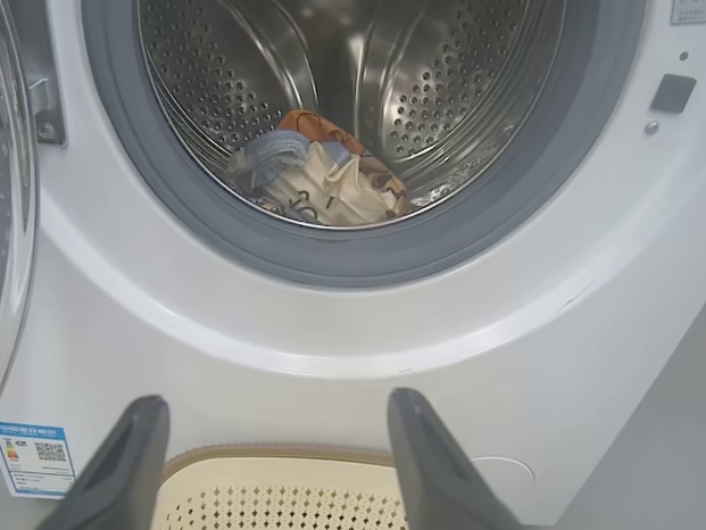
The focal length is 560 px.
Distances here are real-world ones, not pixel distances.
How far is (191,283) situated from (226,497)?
7.94 inches

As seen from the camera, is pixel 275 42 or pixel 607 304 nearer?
pixel 607 304

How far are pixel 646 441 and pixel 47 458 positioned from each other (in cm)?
71.5

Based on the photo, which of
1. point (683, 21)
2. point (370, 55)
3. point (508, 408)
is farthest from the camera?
point (370, 55)

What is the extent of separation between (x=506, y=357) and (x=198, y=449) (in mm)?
261

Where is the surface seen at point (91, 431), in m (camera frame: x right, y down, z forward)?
(-0.223, 0.143, 0.448)

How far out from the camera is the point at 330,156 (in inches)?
18.72

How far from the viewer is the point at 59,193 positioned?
1.166ft

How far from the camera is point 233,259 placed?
399mm

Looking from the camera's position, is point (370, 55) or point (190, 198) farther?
point (370, 55)

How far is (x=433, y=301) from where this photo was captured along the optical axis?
1.420ft

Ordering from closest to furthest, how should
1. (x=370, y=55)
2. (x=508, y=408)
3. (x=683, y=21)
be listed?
(x=683, y=21) < (x=508, y=408) < (x=370, y=55)

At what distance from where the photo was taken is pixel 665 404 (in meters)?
0.825

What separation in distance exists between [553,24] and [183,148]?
25.8 centimetres

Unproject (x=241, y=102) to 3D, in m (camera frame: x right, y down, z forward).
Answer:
(-0.126, -0.182, 0.633)

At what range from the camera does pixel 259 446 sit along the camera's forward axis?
0.466 meters

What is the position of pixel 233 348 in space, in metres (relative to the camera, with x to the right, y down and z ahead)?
(-0.093, 0.066, 0.426)

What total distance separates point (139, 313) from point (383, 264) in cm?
18.2

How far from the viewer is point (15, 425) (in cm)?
44.1

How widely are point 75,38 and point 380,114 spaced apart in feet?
1.382

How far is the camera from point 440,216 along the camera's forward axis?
16.80 inches

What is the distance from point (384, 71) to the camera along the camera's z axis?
0.672m

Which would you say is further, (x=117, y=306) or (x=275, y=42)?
(x=275, y=42)
